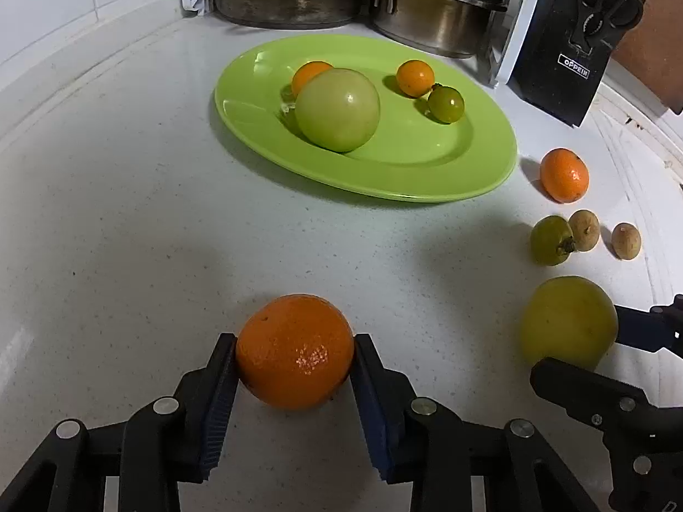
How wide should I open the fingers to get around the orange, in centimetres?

Around 3.6 cm, I'd say.

